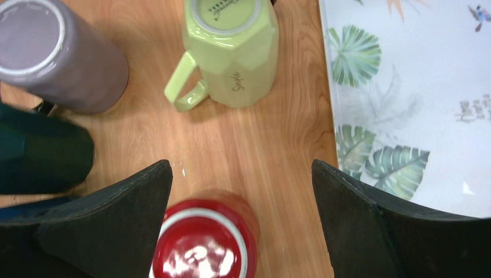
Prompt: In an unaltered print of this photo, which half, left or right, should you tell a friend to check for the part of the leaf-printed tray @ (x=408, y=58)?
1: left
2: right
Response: 2: right

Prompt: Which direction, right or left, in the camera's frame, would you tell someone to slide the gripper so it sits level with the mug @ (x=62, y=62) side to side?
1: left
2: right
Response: 1: left

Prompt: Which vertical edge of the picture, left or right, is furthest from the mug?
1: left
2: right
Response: 2: right

